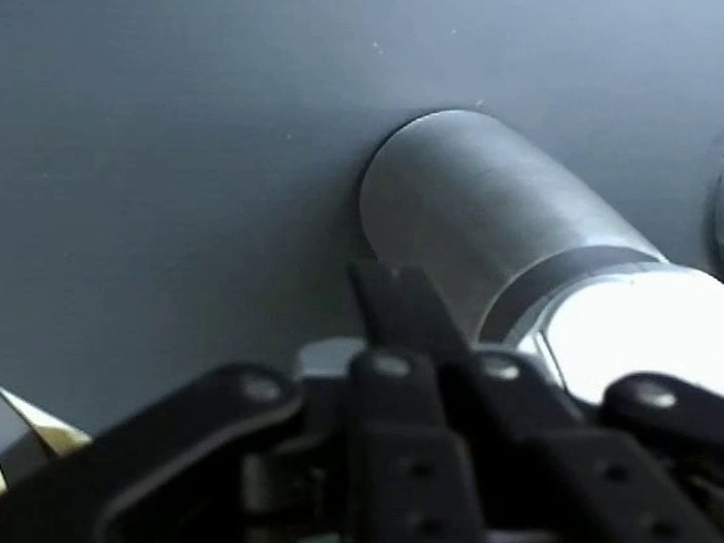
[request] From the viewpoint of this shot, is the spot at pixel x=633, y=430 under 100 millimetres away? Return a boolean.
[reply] False
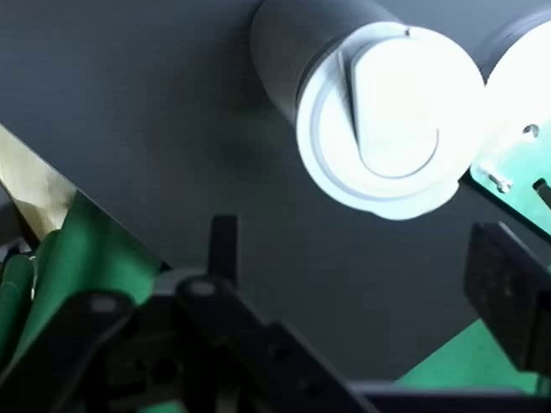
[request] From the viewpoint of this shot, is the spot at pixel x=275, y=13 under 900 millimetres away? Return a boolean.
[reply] True
